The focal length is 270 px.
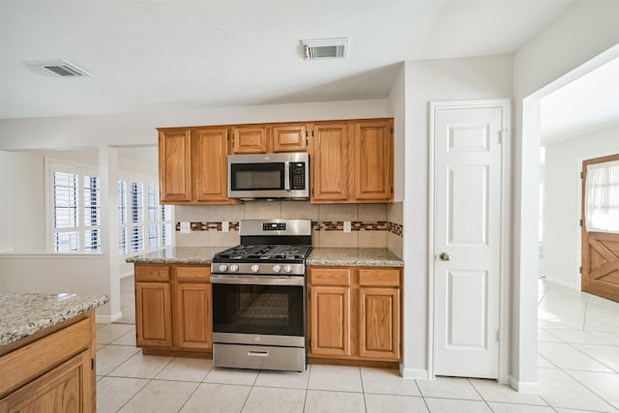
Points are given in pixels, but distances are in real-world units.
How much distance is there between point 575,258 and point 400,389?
14.7ft

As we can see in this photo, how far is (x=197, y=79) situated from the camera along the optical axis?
2.45 m

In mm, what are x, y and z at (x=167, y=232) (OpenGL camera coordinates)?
(-3856, -711, -7422)

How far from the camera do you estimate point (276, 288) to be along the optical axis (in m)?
2.30

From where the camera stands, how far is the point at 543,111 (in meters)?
3.38

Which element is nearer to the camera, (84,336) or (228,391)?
(84,336)

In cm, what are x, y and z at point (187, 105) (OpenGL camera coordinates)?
(-137, 113, -306)

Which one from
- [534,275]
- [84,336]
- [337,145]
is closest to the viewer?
[84,336]

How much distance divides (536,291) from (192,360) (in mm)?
2885

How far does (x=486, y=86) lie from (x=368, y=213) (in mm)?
1496

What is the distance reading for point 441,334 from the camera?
7.09ft

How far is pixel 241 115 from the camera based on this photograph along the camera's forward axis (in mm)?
3076

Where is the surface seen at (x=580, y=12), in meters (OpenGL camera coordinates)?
(1.52, 1.09, -1.52)

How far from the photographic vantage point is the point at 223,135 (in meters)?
2.74

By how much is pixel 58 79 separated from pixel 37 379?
2.55 m

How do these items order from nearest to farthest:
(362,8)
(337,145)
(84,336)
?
(84,336), (362,8), (337,145)

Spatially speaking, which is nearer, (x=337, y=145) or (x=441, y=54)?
(x=441, y=54)

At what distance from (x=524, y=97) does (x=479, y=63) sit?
43cm

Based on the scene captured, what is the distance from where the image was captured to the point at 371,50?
6.66 ft

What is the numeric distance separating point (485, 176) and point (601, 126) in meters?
3.46

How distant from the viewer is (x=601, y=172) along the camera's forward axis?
408 centimetres

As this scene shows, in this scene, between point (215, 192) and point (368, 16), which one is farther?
point (215, 192)

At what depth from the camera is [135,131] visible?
323 centimetres
